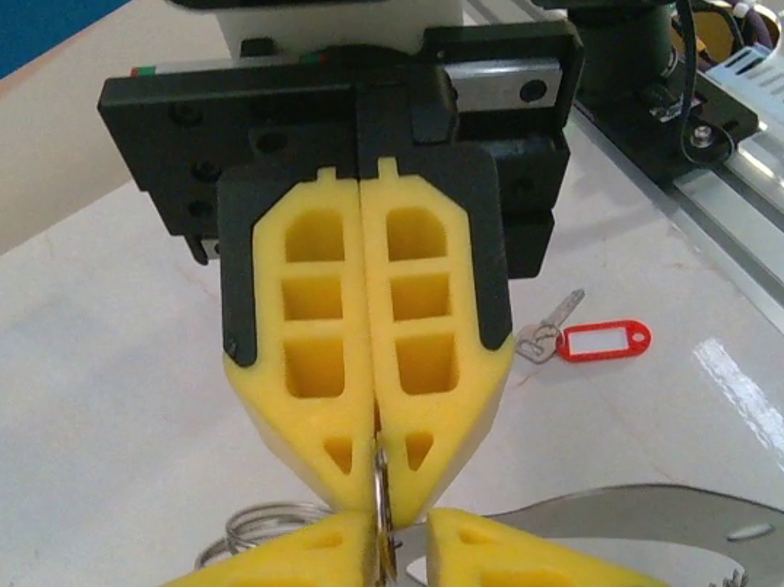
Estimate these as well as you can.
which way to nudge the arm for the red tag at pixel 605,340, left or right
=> Right.
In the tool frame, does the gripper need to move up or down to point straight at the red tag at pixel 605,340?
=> Down.
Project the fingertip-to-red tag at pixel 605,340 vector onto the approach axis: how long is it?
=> 20.6 cm.
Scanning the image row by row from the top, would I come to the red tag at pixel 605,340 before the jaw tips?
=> Yes.
